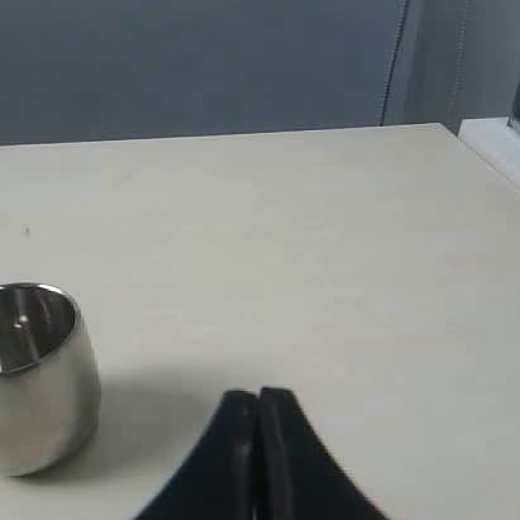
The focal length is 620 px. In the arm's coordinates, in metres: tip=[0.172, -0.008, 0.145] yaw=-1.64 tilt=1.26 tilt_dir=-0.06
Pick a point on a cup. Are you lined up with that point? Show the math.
Cup: pixel (14, 378)
Where the gripper would land if lowered straight down: below the picture
Offset right in the picture ~ -0.105 m
Offset up in the picture ~ 0.109 m
Picture right, in the arm's axes = (cos(yaw), sin(yaw)) = (cos(-1.64), sin(-1.64)) = (-0.069, -0.998)
Picture up, in the arm's axes = (-sin(yaw), cos(yaw)) = (0.998, -0.069)
Move = offset right * picture right + offset up * picture up = -0.105 * (-0.069, -0.998) + 0.109 * (0.998, -0.069) = (0.116, 0.097) m
Target = tip + move = (0.172, -0.008) + (0.116, 0.097) = (0.288, 0.089) m
Length of the move = sqrt(0.116**2 + 0.097**2) = 0.151 m
Lined up (within 0.02 m)? 0.151 >= 0.02, so no
